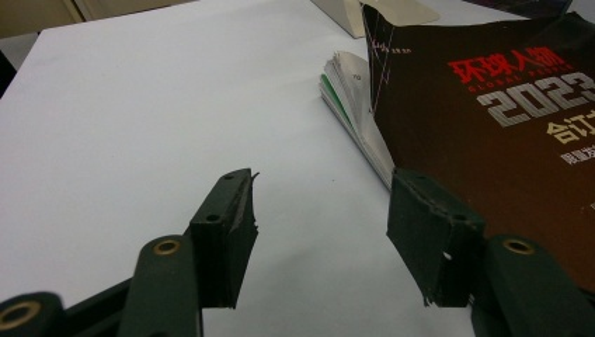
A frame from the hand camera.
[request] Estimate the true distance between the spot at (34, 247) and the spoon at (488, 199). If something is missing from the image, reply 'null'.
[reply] null
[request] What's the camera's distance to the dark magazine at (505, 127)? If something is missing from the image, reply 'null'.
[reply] 152 millimeters
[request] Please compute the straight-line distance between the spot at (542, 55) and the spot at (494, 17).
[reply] 91 millimeters
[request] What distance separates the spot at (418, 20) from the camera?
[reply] 258 millimeters
